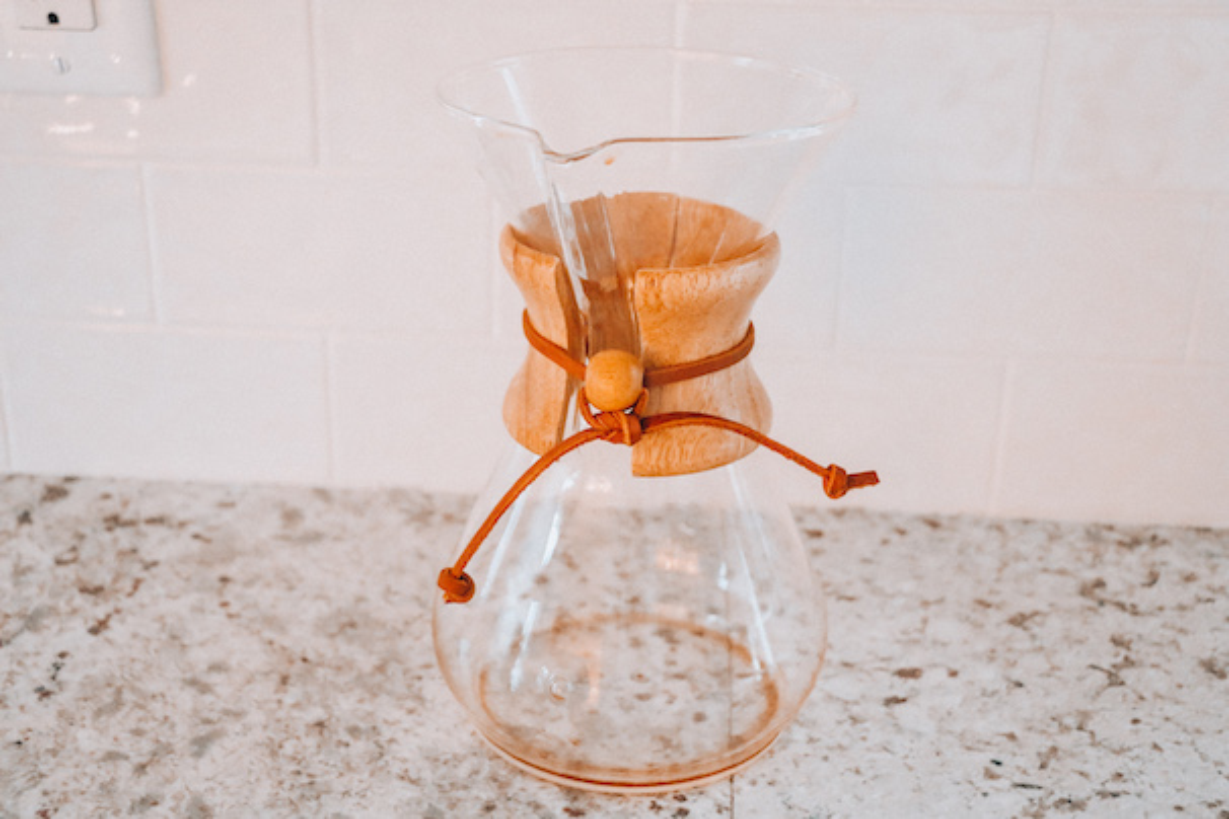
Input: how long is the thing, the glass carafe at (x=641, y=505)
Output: 8.7 inches.
